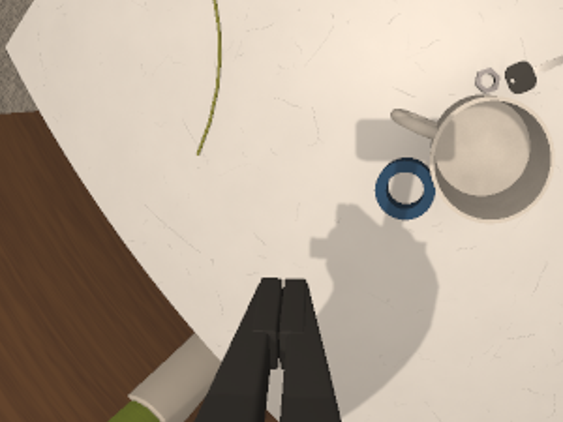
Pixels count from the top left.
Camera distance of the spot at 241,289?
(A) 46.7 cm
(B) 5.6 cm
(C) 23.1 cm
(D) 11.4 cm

A

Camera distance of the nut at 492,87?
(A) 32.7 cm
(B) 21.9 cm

A

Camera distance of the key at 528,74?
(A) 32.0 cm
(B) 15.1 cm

A

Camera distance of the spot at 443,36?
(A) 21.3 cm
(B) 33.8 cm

B

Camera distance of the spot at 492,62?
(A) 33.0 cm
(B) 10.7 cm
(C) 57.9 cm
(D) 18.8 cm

A

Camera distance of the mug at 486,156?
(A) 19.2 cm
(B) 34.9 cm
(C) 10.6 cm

B

